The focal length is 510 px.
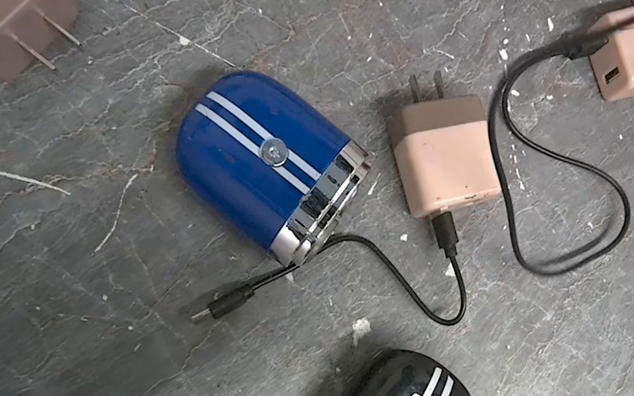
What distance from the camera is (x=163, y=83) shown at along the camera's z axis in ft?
0.782

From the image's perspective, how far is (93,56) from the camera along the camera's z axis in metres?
0.237

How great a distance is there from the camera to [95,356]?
8.31 inches

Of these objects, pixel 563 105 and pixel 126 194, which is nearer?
pixel 126 194

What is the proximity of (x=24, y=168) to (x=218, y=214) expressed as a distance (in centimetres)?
7.3

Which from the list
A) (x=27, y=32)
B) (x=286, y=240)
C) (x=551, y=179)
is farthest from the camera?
(x=551, y=179)

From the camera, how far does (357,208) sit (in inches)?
9.31

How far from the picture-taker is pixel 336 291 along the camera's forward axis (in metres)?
0.226

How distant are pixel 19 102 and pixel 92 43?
0.117ft

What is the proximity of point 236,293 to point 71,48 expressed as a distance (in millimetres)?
116

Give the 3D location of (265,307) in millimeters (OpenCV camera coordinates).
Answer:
(-20, 44, 221)

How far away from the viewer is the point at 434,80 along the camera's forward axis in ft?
0.840

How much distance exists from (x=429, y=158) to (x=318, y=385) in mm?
103

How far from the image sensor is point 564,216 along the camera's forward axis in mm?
248

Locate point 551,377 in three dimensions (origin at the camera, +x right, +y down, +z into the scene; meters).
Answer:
(0.116, 0.083, 0.228)

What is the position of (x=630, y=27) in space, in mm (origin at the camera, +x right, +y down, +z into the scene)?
(164, -84, 248)

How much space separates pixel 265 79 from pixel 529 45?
0.148 m

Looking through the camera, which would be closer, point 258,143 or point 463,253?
point 258,143

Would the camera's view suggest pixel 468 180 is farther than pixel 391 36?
No

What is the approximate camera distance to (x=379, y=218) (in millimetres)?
237

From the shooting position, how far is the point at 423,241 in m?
0.236

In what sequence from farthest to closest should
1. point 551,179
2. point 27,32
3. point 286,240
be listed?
point 551,179, point 27,32, point 286,240

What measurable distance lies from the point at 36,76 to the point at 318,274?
13.4 cm
